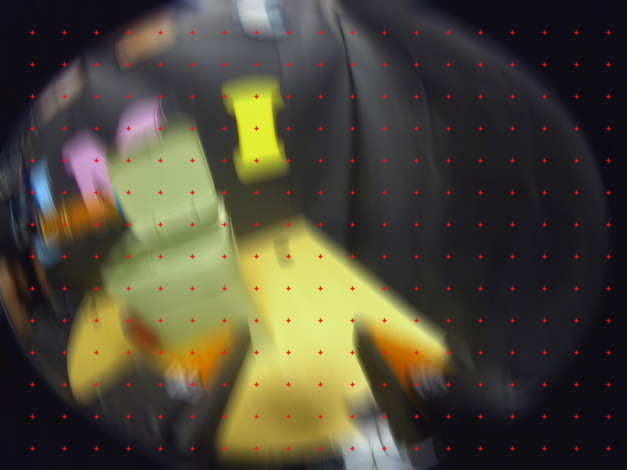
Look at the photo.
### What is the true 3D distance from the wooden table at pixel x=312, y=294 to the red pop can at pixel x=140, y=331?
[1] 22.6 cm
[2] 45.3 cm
2

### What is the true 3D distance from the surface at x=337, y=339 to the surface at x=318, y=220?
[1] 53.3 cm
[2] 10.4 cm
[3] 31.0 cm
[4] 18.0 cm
1

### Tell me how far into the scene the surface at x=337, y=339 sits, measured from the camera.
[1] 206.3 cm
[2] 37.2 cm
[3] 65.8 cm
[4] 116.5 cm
2

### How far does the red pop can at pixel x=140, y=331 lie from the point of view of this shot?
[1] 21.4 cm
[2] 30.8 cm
2

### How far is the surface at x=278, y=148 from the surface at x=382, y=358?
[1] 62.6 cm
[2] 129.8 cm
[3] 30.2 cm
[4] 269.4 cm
1

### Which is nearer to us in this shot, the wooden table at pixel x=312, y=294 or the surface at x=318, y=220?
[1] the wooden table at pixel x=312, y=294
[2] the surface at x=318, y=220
1

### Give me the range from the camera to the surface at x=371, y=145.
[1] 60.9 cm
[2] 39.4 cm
1

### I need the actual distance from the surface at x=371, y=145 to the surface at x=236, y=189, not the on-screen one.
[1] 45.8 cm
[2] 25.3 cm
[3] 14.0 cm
1

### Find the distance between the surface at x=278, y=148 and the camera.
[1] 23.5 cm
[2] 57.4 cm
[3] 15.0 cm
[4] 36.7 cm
2

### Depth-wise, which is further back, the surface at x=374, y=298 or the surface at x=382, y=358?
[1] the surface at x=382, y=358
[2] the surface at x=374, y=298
2

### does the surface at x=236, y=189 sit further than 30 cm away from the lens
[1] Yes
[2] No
1

